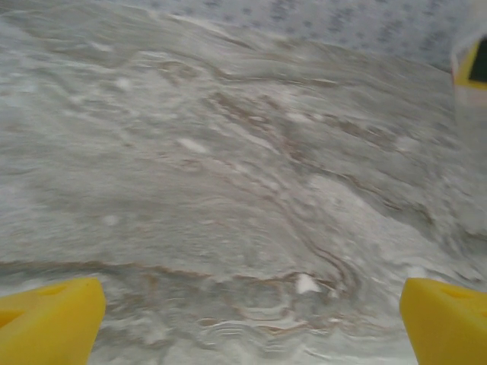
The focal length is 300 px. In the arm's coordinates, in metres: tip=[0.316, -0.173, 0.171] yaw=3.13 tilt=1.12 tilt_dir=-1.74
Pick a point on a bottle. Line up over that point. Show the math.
Bottle: at (469, 52)
Where the gripper would land: (185, 357)
Offset right in the picture ≈ 0.198 m
Offset up in the picture ≈ 0.221 m
Picture right, in the arm's axes = (cos(yaw), sin(yaw)) = (cos(3.13), sin(3.13)) = (-1.000, 0.012)
Picture up, in the arm's axes = (-sin(yaw), cos(yaw)) = (-0.012, -1.000)
Move = offset right * picture right + offset up * picture up = 0.198 * (-1.000, 0.012) + 0.221 * (-0.012, -1.000) = (-0.201, -0.219) m
New position = tip + move = (0.316, -0.173) + (-0.201, -0.219) = (0.115, -0.392) m
Length of the move = sqrt((-0.201)^2 + (-0.219)^2) = 0.297 m
Lined up before the move (within 0.02 m)? 0.297 >= 0.02, so no
